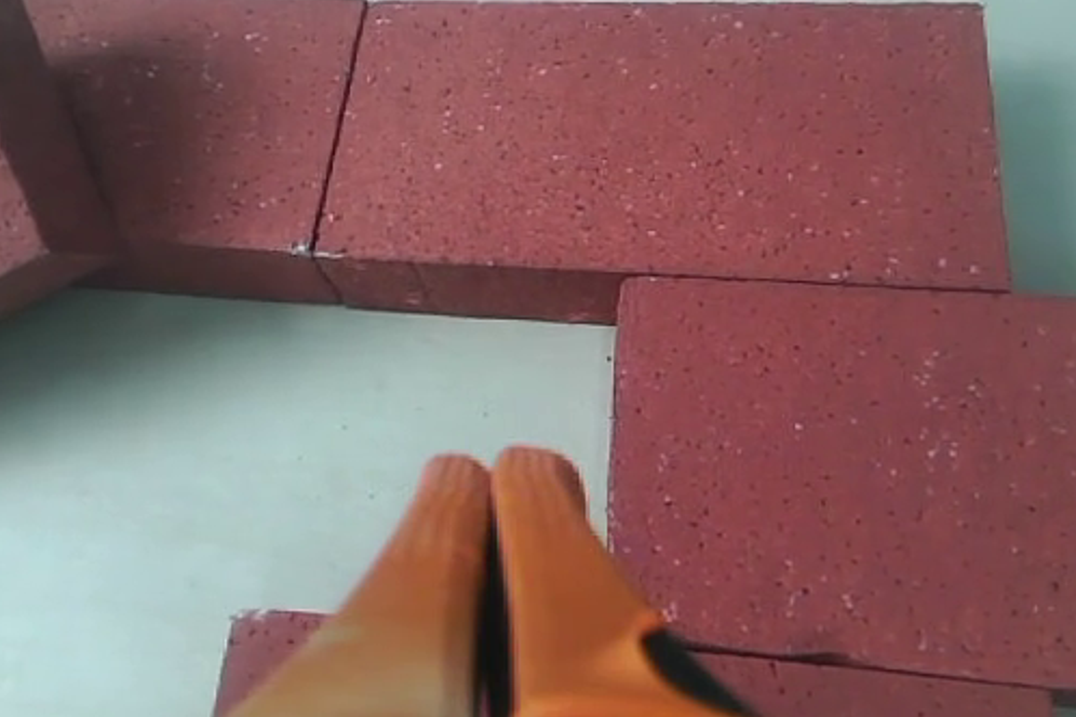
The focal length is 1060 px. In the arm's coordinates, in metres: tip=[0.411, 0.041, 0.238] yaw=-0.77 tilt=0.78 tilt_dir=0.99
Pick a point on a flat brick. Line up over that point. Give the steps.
Flat brick: pixel (893, 476)
Going straight down, the gripper lands at: (615, 642)
Error right in the image ≈ 0.085 m
Error up in the image ≈ 0.047 m
Image right, in the arm's axes = (cos(yaw), sin(yaw)) = (cos(-0.77), sin(-0.77)) = (0.718, -0.696)
Image up, in the arm's axes = (-sin(yaw), cos(yaw)) = (0.696, 0.718)
Move = error right × image right + error up × image up = 0.085 × (0.718, -0.696) + 0.047 × (0.696, 0.718) = (0.094, -0.025) m
Target = tip + move = (0.411, 0.041) + (0.094, -0.025) = (0.505, 0.016) m
Length of the move = √(0.094² + (-0.025)²) = 0.097 m
Lined up already (within 0.02 m)? 0.097 ≥ 0.02, so no
